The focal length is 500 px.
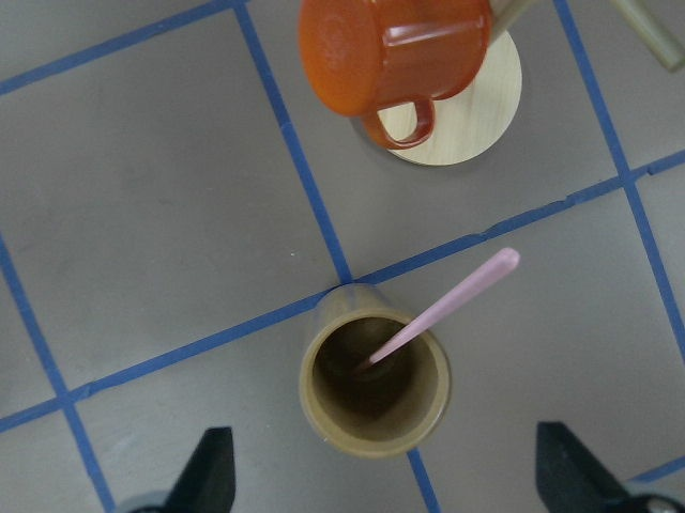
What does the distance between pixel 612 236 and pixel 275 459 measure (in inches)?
12.81

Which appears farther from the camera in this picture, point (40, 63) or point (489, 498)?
point (489, 498)

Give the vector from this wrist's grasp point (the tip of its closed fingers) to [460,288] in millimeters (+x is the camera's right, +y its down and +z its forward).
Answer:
(38, -44, 52)

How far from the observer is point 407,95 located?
0.805 feet

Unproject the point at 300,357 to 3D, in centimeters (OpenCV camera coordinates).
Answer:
(-3.5, 8.0, 39.5)

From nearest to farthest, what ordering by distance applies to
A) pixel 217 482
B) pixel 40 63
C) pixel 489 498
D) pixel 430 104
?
pixel 217 482 < pixel 430 104 < pixel 40 63 < pixel 489 498

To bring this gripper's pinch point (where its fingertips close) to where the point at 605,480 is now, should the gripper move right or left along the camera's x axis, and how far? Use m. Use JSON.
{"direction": "right", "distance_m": 0.047}

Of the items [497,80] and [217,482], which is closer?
[217,482]

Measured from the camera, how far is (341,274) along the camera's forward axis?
15.52 inches

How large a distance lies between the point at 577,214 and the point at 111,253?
14.54 inches

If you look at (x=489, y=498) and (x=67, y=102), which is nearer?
(x=67, y=102)

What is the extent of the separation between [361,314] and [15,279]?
0.940 ft

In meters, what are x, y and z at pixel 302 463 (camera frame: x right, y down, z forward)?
(-0.034, 0.166, 0.399)

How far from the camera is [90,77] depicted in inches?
14.91

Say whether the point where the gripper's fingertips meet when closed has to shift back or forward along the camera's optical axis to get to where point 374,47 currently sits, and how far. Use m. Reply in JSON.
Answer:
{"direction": "forward", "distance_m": 0.058}

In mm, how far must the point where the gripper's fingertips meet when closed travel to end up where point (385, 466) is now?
268

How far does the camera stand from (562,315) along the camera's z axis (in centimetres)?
40.4

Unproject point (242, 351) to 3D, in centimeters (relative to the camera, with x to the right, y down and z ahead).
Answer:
(-8.1, 7.5, 39.3)

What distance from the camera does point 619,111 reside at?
1.308 feet

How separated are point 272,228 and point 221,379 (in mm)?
127

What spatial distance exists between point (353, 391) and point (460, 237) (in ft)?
0.481

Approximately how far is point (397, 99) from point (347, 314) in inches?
4.52

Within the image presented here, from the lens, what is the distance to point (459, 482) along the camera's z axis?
0.405 meters

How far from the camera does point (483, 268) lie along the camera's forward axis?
0.194 m

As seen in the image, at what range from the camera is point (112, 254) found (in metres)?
0.386

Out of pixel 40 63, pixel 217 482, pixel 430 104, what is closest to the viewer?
pixel 217 482

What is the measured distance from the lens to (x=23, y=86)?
0.377 m
